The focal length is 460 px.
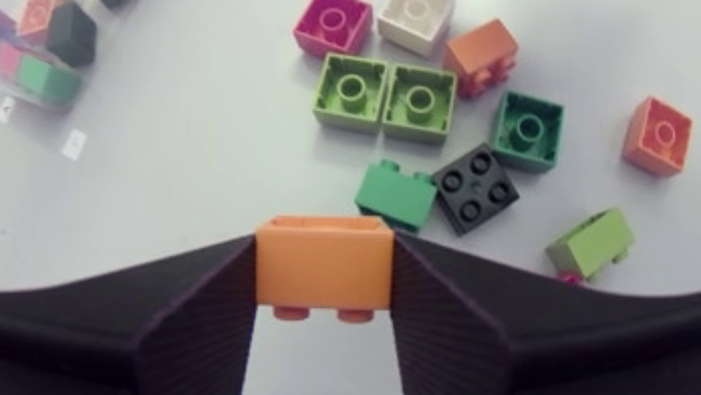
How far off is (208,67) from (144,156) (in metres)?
0.064

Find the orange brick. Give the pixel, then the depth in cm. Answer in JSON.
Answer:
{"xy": [325, 262], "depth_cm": 10.2}

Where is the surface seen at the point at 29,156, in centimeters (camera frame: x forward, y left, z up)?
(25.2, 21.5, 2.0)

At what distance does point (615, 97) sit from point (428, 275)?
0.211 metres

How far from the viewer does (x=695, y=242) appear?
20.4 cm

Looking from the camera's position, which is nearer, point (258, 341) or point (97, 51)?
point (258, 341)

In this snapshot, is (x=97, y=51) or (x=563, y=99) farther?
(x=97, y=51)

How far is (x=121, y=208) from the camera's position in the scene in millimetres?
239

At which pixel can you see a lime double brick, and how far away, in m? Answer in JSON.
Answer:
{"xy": [353, 91], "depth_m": 0.227}

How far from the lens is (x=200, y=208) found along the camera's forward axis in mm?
234

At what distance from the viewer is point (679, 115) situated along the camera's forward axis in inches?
7.69

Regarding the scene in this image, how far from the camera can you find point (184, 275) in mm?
68

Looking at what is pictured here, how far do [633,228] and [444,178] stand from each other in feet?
0.365

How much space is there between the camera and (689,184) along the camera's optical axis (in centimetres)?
21.0

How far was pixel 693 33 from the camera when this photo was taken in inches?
8.81

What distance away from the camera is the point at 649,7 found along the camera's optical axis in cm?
23.0

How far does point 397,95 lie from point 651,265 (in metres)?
0.166

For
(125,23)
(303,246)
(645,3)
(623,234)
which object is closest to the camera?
(303,246)

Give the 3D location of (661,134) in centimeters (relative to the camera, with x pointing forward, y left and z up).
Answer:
(20.2, -16.7, 2.6)
